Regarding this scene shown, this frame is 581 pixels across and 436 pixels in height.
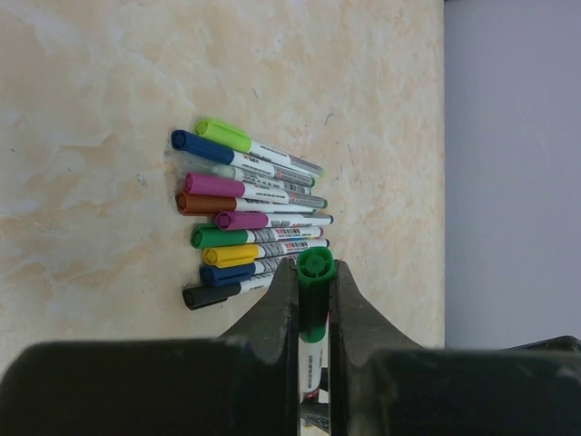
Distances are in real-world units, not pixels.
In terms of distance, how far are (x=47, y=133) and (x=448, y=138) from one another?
733 mm

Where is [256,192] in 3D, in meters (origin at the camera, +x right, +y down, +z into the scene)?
(-0.022, -0.017, 0.265)

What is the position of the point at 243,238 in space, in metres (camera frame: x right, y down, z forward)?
(-0.031, 0.014, 0.267)

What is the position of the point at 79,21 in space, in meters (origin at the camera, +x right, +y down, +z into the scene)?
(-0.100, -0.093, 0.191)

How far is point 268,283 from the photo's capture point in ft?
0.947

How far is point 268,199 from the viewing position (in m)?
0.278

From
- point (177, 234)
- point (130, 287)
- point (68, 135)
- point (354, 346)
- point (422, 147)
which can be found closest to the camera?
point (354, 346)

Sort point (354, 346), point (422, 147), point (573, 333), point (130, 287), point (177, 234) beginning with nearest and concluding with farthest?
point (354, 346) < point (130, 287) < point (177, 234) < point (422, 147) < point (573, 333)

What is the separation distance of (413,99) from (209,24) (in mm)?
397

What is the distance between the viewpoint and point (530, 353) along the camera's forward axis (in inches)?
1.26

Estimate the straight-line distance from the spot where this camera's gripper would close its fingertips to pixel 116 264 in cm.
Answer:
11.5

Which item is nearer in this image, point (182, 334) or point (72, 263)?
point (72, 263)

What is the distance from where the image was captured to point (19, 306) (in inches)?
6.80

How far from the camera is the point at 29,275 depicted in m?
0.175

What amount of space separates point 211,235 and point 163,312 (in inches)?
2.04

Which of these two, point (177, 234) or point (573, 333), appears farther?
point (573, 333)

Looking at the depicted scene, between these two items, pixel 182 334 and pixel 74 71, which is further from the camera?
pixel 182 334

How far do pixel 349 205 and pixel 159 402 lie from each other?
386 millimetres

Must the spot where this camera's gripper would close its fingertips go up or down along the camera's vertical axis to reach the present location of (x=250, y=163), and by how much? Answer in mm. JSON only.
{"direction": "up", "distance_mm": 57}

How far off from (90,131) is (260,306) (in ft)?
0.482

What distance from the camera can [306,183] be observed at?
327mm

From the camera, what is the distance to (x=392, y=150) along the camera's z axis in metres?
0.506

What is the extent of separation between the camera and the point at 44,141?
0.588 ft

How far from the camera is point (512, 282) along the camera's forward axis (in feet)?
2.304

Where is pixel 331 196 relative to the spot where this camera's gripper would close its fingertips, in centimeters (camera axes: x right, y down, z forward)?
(3.0, -4.0, 23.0)

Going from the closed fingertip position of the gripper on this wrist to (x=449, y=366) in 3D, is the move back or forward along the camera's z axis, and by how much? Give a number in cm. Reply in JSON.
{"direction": "back", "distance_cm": 11.7}

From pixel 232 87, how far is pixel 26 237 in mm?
157
